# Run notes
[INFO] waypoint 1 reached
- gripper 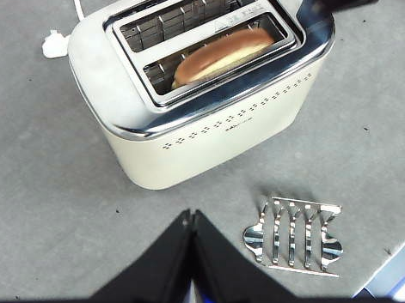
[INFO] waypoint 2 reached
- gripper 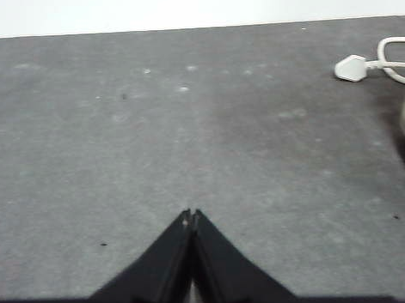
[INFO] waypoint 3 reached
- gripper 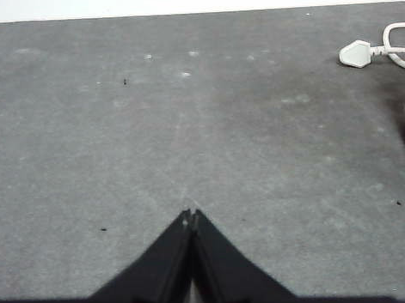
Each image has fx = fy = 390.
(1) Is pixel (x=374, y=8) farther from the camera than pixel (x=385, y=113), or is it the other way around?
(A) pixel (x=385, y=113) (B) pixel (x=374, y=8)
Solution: (B) pixel (x=374, y=8)
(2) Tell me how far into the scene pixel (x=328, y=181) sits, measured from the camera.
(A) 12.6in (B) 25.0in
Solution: (A) 12.6in
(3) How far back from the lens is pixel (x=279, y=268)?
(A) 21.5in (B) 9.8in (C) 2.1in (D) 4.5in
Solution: (B) 9.8in
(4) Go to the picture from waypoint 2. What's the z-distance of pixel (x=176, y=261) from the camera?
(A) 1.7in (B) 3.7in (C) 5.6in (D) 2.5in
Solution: (B) 3.7in
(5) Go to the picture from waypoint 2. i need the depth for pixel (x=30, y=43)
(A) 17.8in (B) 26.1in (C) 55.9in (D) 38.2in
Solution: (B) 26.1in
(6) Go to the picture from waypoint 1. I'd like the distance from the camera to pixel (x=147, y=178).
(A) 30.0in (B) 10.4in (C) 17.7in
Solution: (C) 17.7in
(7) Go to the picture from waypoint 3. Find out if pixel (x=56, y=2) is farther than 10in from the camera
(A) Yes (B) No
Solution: (A) Yes
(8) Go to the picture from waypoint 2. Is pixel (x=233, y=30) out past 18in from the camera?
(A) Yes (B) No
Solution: (A) Yes
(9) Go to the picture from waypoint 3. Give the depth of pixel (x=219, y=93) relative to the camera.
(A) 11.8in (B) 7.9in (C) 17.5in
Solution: (C) 17.5in
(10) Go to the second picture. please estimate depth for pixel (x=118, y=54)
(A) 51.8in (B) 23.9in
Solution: (B) 23.9in
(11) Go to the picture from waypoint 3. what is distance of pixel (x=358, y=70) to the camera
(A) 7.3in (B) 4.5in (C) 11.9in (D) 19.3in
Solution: (D) 19.3in
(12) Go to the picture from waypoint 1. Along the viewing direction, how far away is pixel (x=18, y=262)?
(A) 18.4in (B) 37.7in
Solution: (A) 18.4in
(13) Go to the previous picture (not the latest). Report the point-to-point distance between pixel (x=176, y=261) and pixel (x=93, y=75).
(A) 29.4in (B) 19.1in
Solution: (B) 19.1in
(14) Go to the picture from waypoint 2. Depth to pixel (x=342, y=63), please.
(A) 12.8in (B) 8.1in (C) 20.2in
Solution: (C) 20.2in
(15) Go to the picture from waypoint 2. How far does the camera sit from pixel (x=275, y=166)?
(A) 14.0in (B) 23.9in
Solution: (A) 14.0in
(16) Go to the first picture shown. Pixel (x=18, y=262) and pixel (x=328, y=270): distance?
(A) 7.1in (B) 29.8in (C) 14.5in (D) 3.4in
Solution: (C) 14.5in
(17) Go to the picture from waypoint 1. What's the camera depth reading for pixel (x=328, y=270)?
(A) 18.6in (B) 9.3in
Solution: (A) 18.6in
